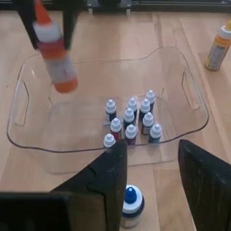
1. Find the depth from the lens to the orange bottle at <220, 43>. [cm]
about 44 cm
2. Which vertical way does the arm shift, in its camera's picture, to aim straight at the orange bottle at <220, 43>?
up
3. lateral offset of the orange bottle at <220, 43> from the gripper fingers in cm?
right 17 cm
